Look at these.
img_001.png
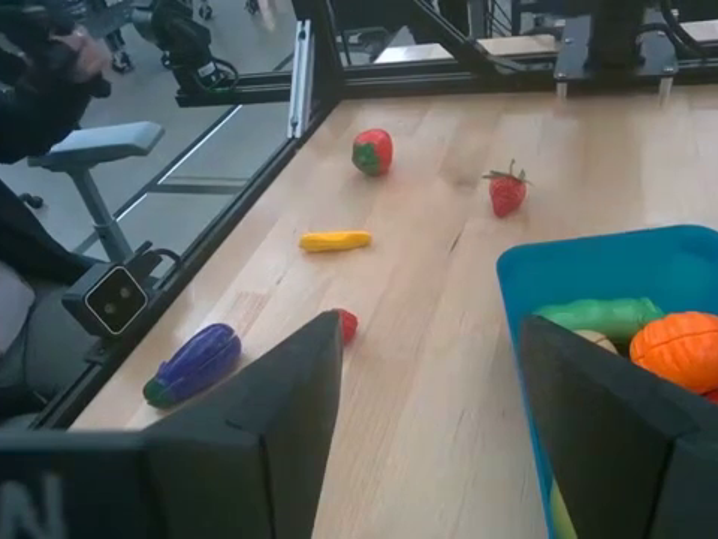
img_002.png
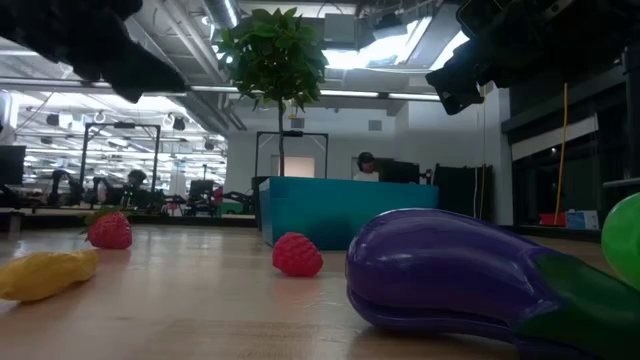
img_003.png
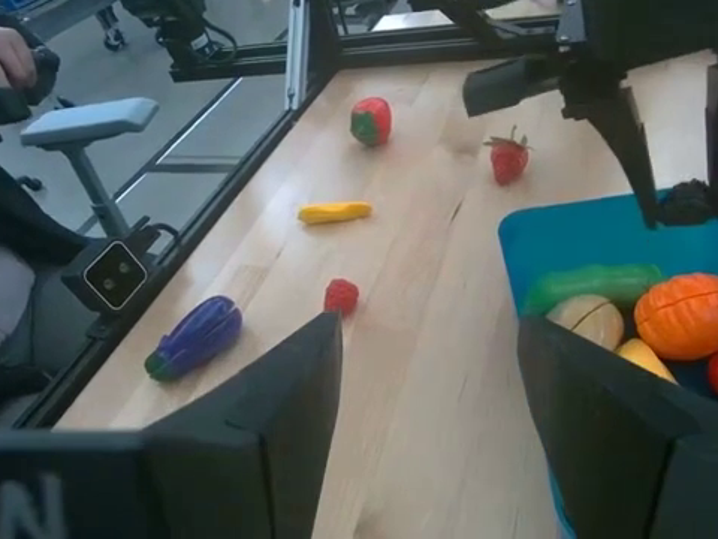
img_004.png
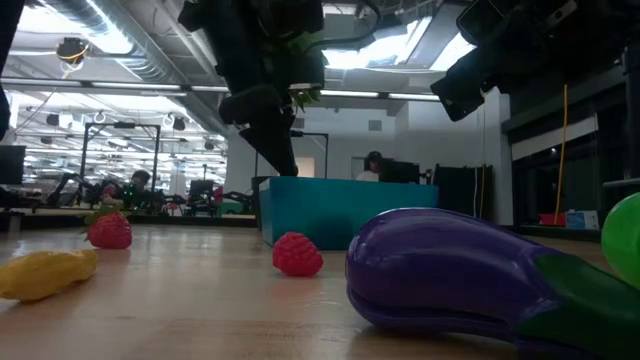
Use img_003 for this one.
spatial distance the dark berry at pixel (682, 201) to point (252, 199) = 39 cm
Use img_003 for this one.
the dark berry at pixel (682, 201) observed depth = 24 cm
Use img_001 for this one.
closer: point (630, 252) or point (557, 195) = point (630, 252)
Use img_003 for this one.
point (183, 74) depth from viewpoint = 82 cm
